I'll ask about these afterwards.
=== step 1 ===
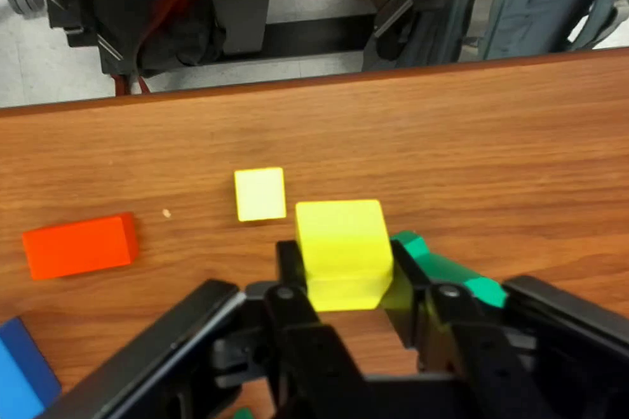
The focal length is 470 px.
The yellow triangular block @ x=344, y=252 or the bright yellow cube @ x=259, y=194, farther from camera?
The bright yellow cube.

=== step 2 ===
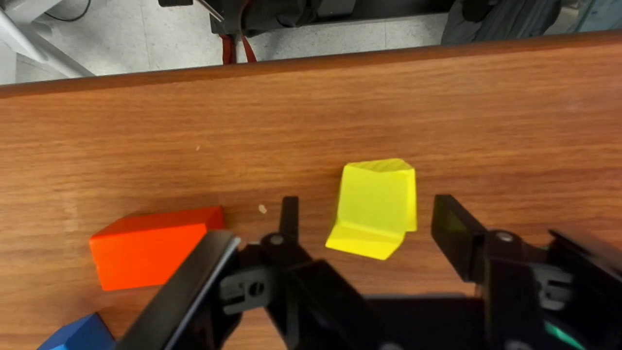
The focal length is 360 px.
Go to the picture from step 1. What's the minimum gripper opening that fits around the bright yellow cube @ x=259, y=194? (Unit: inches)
1.2 inches.

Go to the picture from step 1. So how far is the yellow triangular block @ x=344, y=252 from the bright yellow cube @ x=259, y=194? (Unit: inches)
5.3 inches.

